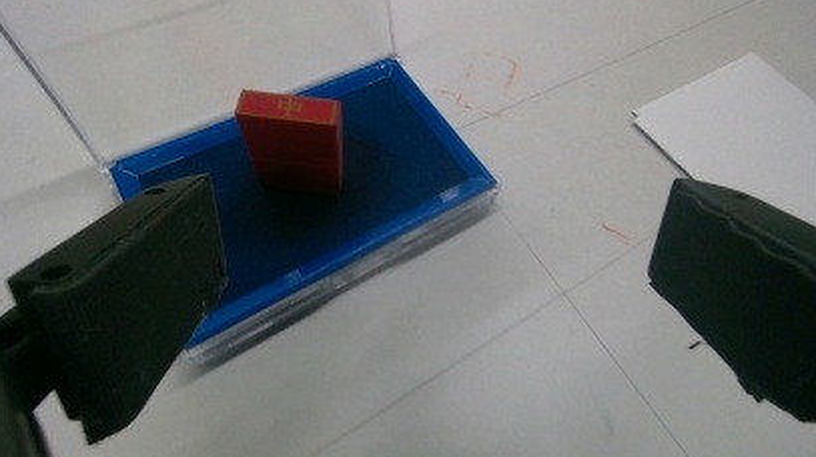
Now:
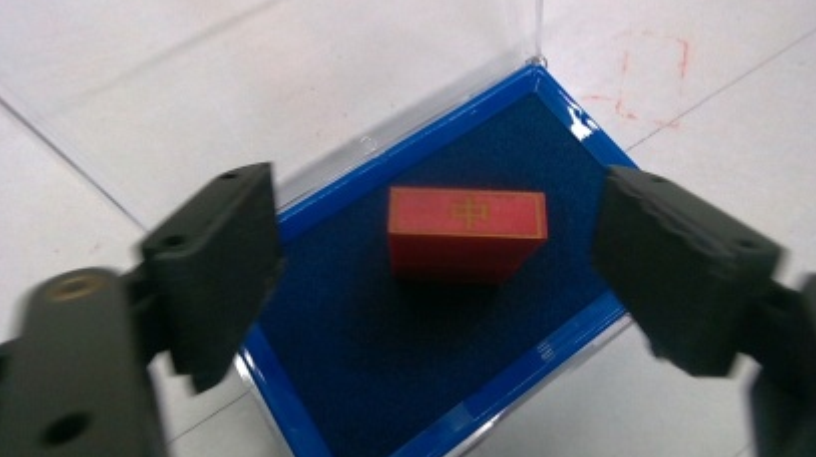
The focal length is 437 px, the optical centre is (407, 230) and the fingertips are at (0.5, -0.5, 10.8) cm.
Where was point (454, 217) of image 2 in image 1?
[280, 109]
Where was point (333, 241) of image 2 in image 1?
[222, 159]
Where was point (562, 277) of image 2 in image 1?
[385, 195]
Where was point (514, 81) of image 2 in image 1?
[374, 68]
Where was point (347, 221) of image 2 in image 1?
[235, 147]
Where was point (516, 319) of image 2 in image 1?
[347, 219]
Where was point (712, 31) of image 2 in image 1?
[535, 58]
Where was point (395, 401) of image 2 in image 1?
[248, 265]
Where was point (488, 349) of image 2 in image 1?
[323, 236]
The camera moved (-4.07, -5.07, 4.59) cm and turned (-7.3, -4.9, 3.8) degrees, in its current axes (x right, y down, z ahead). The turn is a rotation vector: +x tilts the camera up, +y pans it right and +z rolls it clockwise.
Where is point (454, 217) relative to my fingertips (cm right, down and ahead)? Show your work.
Same point in image 1: (280, 109)
Lens distortion: small
Without the rotation = (280, 109) rotated by (7.3, 4.9, -3.8) degrees = (305, 58)
Parallax in y = 58 - 217 = -159 px
Pixels from centre = 58 - 230 = -172 px
Depth = (focal length * move down - pixels from centre * move ahead) / parallax = (437 * (-5.07) - (-172) * 4.59) / (-159) = (-2215.59 - (-789.48)) / (-159) = -1426.11 / (-159) = 9.0 cm
Right of the camera = (x - centre x) * depth / focal length = (454 - 407) * 9.0 / 437 = 1.0 cm
Down from the camera = (y - centre y) * depth / focal length = (217 - 230) * 9.0 / 437 = -0.3 cm
From the fingertips = (right, down, depth) - fingertips = (1.0, -0.3, 9.0) - (0.5, -0.5, 10.8) = (0.5, 0.2, -1.8) cm
Between the fingers? yes
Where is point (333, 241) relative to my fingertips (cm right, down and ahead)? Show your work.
Same point in image 1: (222, 159)
Lens distortion: small
Without the rotation = (222, 159) rotated by (7.3, 4.9, -3.8) degrees = (254, 115)
Parallax in y = 115 - 241 = -126 px
Pixels from centre = 115 - 230 = -115 px
Depth = (focal length * move down - pixels from centre * move ahead) / parallax = (437 * (-5.07) - (-115) * 4.59) / (-126) = (-2215.59 - (-527.85)) / (-126) = -1687.74 / (-126) = 13.4 cm
Right of the camera = (x - centre x) * depth / focal length = (333 - 407) * 13.4 / 437 = -2.3 cm
Down from the camera = (y - centre y) * depth / focal length = (241 - 230) * 13.4 / 437 = 0.3 cm
From the fingertips = (right, down, depth) - fingertips = (-2.3, 0.3, 13.4) - (0.5, -0.5, 10.8) = (-2.8, 0.8, 2.6) cm
Between the fingers? no
